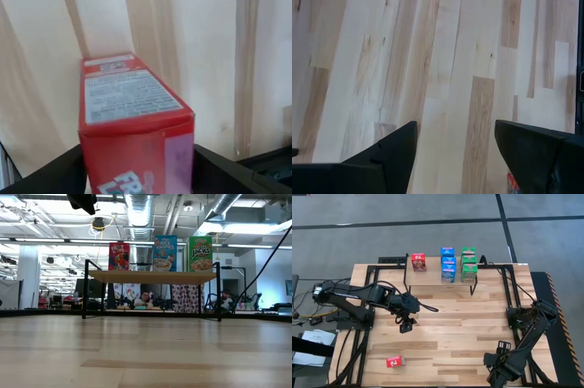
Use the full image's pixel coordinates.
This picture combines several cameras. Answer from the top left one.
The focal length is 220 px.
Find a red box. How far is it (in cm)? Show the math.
Position in the image: (133, 149)
Edge pixels: (81, 144), (193, 144)
Size in the image = 193 - 81 = 112 px
True size: about 4.1 cm
Distance = focal length * true size / size in the image = 220 * 4.1 / 112 = 8.1 cm
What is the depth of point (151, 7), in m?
0.17
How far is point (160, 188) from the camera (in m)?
0.09
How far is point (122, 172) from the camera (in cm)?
8.3
